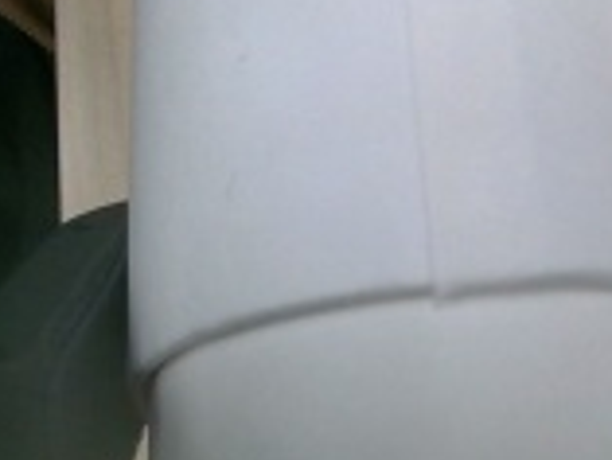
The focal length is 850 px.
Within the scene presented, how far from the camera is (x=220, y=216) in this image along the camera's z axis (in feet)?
0.20

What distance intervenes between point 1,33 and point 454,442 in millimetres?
277

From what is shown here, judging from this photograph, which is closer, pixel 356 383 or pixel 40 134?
pixel 356 383

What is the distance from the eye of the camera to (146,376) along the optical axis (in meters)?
0.07

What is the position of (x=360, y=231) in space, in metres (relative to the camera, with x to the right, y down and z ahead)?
(0.004, 0.000, 0.056)

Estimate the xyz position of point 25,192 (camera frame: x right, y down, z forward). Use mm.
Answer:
(-85, -12, 265)

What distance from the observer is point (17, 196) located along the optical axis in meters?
0.26

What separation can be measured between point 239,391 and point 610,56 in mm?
35

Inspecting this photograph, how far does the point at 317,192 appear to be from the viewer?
0.06 meters

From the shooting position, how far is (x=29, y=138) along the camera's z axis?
0.893 feet

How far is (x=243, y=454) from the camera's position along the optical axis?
0.185 feet

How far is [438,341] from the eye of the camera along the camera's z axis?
53mm

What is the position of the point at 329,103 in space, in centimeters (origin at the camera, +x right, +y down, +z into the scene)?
(0.2, -0.9, 6.0)

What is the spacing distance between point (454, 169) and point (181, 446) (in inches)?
1.09

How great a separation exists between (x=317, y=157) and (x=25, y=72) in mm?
248

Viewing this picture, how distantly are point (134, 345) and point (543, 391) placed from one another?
0.108 feet

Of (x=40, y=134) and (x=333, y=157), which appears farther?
(x=40, y=134)

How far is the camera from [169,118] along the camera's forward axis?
0.227 ft

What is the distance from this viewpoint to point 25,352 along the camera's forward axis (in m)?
0.06
